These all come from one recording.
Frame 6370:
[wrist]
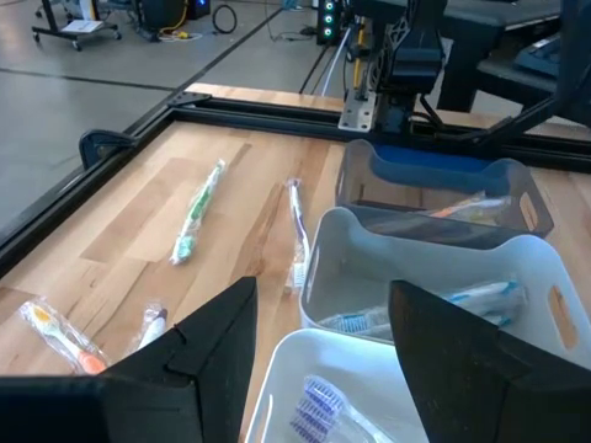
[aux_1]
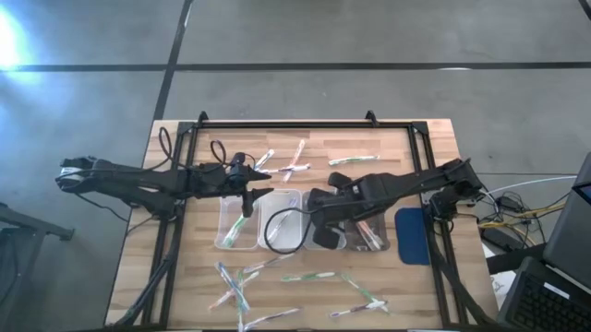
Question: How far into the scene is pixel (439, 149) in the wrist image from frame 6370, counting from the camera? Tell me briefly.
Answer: 606 millimeters from the camera.

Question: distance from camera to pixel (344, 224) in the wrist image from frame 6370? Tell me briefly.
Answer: Close to 370 millimeters.

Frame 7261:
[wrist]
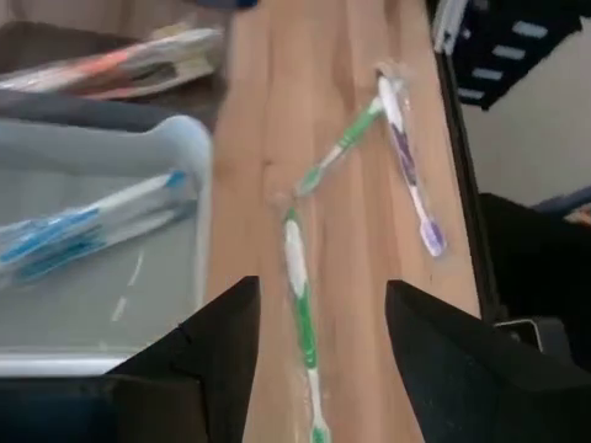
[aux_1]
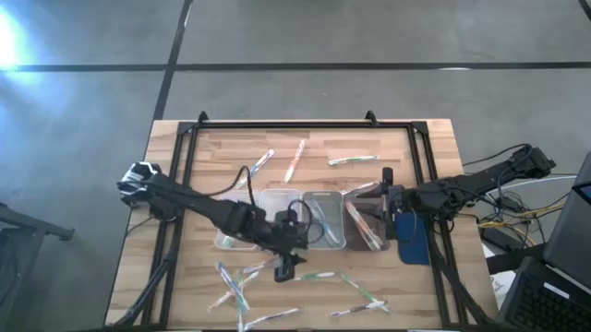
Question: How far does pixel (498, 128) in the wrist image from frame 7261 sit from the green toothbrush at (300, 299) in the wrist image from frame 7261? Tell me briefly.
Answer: roughly 1315 millimeters

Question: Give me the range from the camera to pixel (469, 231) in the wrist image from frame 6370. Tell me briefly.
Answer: Approximately 360 millimeters.

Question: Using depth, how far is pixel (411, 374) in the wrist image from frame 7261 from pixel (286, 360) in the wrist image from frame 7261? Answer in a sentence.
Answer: That's roughly 201 millimeters.

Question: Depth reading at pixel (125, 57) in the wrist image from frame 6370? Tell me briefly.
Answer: Somewhere near 3588 millimeters.

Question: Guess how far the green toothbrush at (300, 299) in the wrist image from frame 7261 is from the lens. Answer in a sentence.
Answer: The depth is 296 millimeters.

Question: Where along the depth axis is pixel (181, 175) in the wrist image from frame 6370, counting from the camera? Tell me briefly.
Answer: 541 millimeters or so.

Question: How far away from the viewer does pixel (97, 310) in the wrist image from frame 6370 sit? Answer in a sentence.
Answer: The depth is 357 millimeters.

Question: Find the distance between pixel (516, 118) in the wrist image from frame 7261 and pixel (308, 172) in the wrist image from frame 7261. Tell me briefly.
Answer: Estimated: 1337 millimeters.

